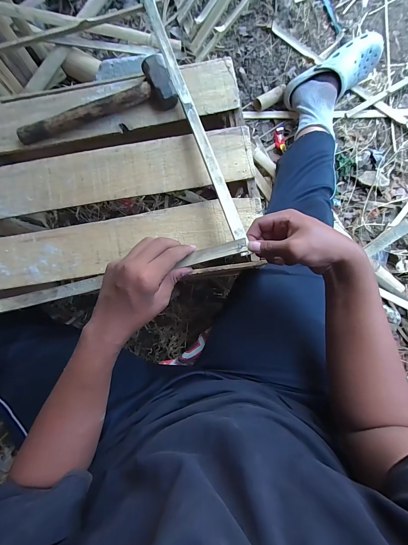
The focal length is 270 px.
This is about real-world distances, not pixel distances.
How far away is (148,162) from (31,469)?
454 millimetres

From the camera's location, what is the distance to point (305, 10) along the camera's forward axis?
80.0 cm

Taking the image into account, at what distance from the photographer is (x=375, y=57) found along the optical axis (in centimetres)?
70.8

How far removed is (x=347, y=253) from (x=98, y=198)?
1.307 feet

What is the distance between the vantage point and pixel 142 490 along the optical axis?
26.7 centimetres

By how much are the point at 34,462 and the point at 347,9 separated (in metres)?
1.29

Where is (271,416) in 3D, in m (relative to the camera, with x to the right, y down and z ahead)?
(0.087, 0.186, 0.343)

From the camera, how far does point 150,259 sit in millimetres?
323

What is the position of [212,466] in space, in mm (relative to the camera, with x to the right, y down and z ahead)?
(8, 192, 263)

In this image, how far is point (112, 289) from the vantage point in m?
0.32

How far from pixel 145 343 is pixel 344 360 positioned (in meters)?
0.57

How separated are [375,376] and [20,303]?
0.49 metres

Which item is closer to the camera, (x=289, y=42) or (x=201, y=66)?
(x=201, y=66)

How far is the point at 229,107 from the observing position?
0.46 metres

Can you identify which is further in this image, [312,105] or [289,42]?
[289,42]

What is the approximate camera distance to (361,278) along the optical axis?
326 mm

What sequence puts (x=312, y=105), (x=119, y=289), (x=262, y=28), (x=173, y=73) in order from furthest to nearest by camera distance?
1. (x=262, y=28)
2. (x=312, y=105)
3. (x=173, y=73)
4. (x=119, y=289)

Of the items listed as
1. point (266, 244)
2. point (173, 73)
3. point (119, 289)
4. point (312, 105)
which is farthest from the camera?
point (312, 105)

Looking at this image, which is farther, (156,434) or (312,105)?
(312,105)

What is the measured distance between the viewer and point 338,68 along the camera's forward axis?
0.70 metres

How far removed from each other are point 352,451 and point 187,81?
2.001ft

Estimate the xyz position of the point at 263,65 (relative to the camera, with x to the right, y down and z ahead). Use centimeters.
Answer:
(17.9, -62.5, 80.3)

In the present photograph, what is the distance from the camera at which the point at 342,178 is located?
0.81 meters
